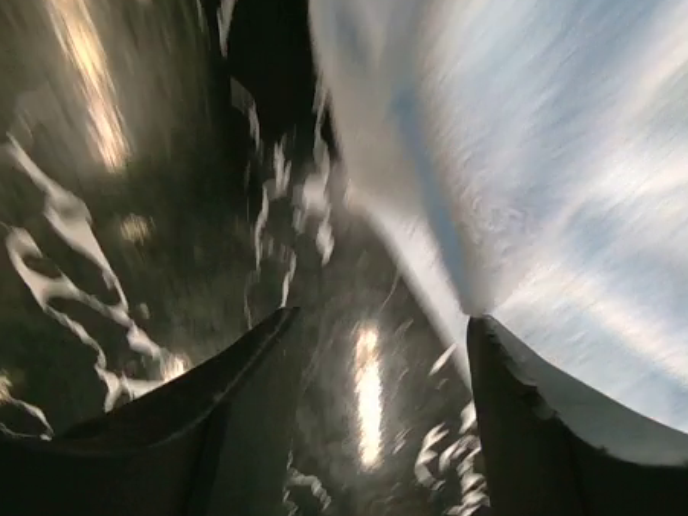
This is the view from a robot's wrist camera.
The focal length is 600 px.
- How far off is pixel (679,90) from whoever took this picture? (in cm)
= 16.4
- Can you estimate how far pixel (569,45) is from the towel at (635,154)? (in cm)
= 4.4
- Distance of pixel (176,501) relative to pixel (299,278)? (in cm)
= 12.6
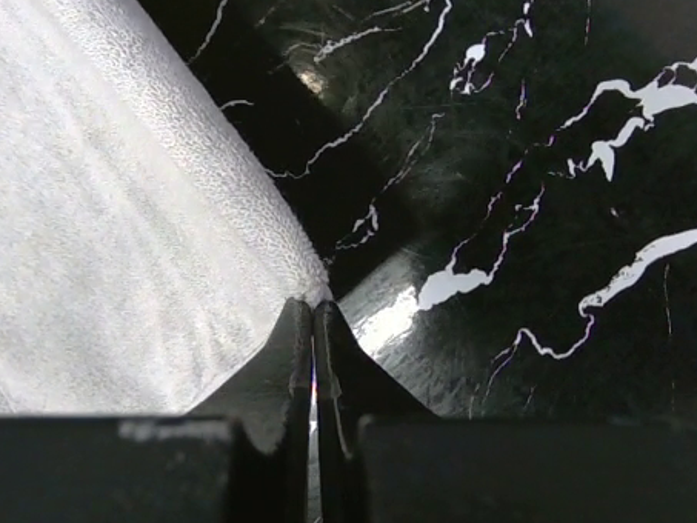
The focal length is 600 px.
- How far off is the towel at (53,214) from whoever took this picture? (in cm)
= 25.3
- Can you estimate how far the towel at (53,214) is from pixel (294,325)? (in cm)
= 17.7
- Distance of pixel (225,393) relative to pixel (217,134)? (in cm)
= 8.0
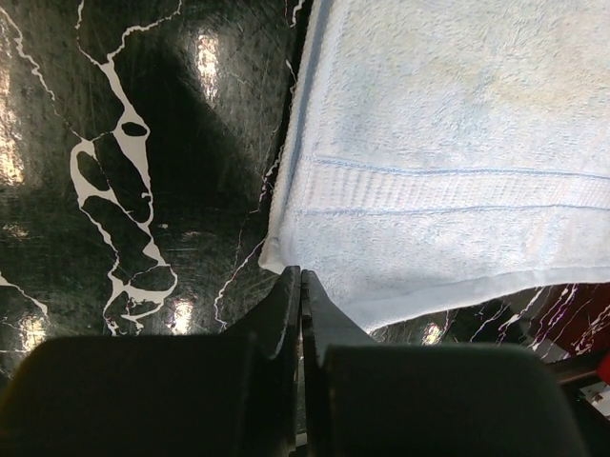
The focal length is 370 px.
- How far off is the bare table at (144,114) from whoever took this picture? (in cm)
= 11.9
- Can you estimate how far the bare table at (144,114) is from the blue towel at (448,143)? (in cm)
= 12.6
- Distance of pixel (396,177) relative to pixel (489,327)? (in cm)
= 19.2
